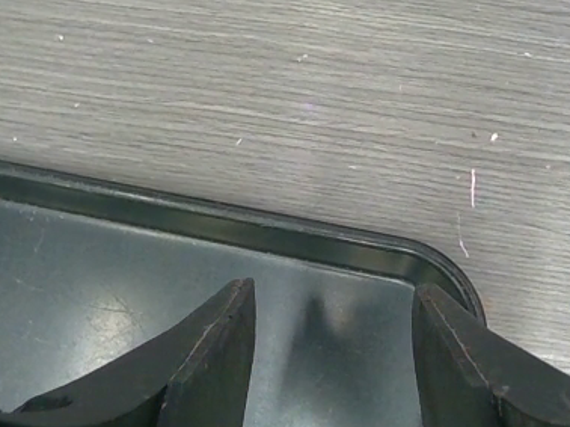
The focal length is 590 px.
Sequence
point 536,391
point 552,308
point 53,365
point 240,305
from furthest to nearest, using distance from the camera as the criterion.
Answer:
point 53,365, point 552,308, point 240,305, point 536,391

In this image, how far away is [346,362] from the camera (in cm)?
24.5

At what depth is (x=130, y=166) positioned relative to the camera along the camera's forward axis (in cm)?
27.6

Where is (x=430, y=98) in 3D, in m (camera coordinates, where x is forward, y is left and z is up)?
(0.260, -0.065, 0.051)

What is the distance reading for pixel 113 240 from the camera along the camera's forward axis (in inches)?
10.66

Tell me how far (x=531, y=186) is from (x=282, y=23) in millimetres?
135

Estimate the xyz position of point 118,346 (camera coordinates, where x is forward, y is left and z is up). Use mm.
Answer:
(262, 72, -57)

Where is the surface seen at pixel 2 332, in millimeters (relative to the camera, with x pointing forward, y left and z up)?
(272, 125, -53)

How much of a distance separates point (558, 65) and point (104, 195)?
0.204 metres

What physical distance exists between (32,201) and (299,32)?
0.143m

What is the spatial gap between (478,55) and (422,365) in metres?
0.179

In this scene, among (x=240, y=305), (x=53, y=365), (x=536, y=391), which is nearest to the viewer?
(x=536, y=391)

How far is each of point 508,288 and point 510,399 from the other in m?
0.181

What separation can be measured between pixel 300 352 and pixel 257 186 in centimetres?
7.5

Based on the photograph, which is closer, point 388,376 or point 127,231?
point 388,376

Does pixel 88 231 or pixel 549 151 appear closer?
pixel 549 151

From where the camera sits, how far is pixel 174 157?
274 millimetres

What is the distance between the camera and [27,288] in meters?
0.274

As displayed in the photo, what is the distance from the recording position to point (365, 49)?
0.269 metres

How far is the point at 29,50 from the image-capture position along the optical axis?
0.294 m

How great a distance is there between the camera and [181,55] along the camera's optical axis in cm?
28.2

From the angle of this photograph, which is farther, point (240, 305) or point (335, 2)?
point (335, 2)

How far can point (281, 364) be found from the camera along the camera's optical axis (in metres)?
0.250
